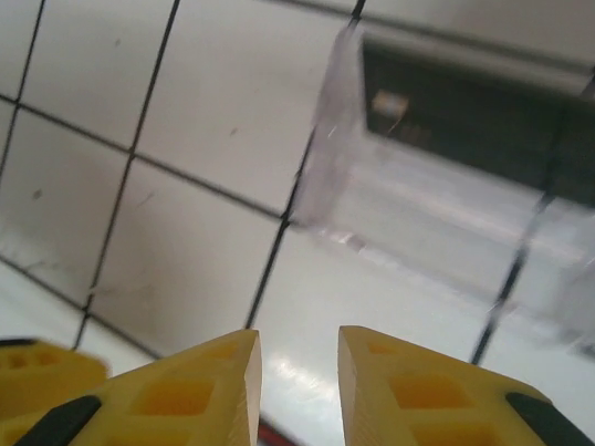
Question: Distance between end-effector fingertips and the dark card @ (x=477, y=132) (millimeters)? Roughly is fine.
Answer: 96 millimeters

